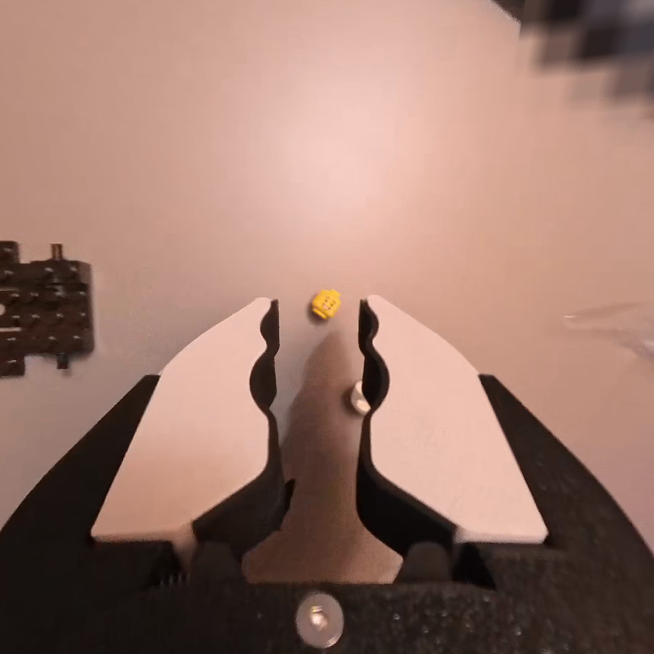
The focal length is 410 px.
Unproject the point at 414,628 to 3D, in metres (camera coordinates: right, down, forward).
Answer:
(0.010, 0.036, 0.049)

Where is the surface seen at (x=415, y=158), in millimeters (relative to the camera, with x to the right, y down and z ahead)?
(37, -72, 177)

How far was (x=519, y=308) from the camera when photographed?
0.188m

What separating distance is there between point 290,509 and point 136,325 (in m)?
0.097

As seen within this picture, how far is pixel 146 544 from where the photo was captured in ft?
0.199

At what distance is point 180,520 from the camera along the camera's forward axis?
0.208ft

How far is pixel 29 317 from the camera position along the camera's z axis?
14.5cm

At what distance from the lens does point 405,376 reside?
0.094 metres

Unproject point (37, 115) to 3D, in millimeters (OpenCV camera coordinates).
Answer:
(-106, -77, 150)

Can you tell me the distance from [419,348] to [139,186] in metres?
0.124

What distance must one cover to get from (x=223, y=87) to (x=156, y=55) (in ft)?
0.088

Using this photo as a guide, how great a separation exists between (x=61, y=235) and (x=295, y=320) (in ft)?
0.305

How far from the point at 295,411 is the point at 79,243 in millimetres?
106

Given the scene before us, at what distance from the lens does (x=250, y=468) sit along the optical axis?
72 millimetres

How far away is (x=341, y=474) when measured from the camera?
0.573ft

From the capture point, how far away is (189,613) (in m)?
0.049

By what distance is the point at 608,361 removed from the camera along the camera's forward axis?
198 millimetres
